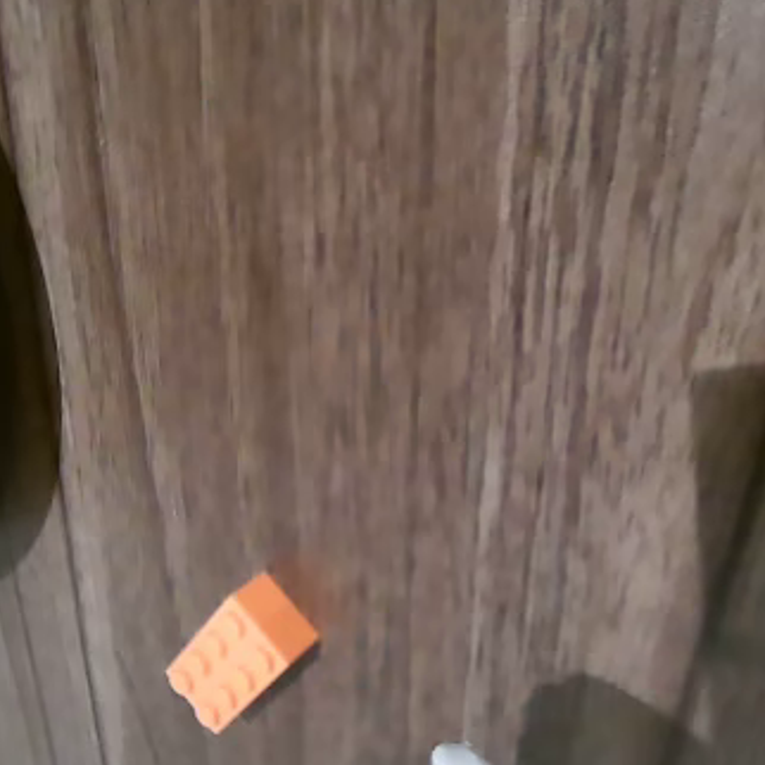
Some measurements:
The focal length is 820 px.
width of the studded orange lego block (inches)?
0.6 inches

